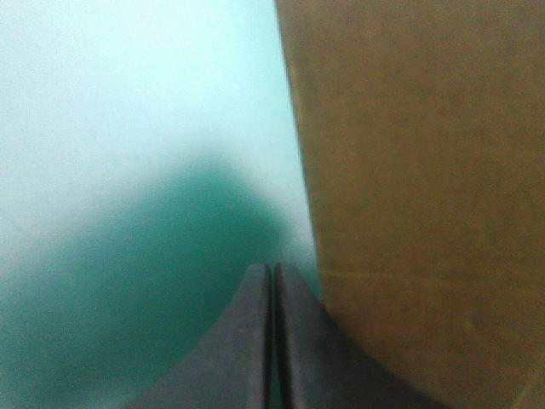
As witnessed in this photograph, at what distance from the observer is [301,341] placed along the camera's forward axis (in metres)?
0.08

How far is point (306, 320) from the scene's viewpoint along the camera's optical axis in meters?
0.09

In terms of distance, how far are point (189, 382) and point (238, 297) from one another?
3.1cm

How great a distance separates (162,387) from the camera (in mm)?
64

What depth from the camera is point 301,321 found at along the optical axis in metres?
0.09

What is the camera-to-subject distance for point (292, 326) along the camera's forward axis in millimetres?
84

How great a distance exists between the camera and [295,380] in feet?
0.21

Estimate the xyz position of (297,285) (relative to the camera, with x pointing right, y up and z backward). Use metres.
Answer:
(0.007, -0.024, -0.100)

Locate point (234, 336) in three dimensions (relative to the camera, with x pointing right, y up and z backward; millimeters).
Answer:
(-7, -29, -80)

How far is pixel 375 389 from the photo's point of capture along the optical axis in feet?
0.20

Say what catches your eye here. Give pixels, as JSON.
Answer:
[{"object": "board", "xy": [416, 169]}]

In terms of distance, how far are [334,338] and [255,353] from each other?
0.01m

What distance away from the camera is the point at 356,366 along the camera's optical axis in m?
0.07
